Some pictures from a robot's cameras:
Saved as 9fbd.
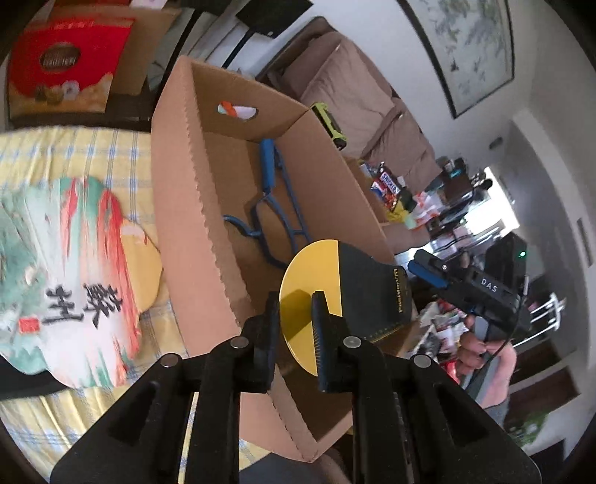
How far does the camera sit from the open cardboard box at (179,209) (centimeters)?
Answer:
15.0
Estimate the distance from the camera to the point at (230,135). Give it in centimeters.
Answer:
34.1
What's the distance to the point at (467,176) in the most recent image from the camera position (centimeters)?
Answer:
236.0
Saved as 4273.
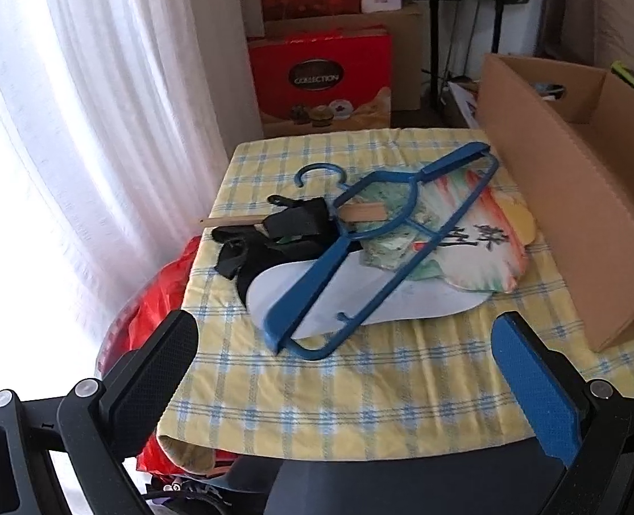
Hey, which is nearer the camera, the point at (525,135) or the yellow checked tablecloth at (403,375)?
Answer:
yellow checked tablecloth at (403,375)
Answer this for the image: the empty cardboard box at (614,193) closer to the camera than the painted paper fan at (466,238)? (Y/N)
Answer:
Y
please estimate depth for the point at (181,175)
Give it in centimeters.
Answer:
46.6
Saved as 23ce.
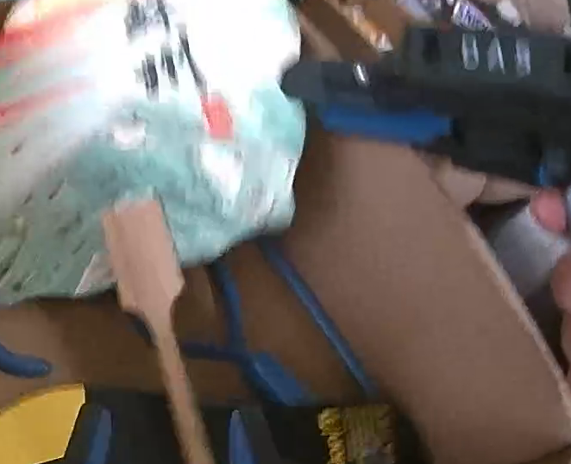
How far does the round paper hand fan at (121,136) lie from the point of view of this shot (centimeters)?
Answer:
21.8
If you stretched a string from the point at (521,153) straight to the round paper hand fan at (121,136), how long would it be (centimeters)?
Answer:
16.9
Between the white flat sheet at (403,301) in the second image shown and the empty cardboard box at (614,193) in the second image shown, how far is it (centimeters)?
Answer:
19.1
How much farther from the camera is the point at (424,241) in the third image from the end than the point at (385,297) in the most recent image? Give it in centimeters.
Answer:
153.8
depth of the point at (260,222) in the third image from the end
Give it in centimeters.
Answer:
30.2
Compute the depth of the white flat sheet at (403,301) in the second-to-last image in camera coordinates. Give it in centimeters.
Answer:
27.1
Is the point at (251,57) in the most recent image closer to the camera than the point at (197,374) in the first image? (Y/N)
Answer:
N
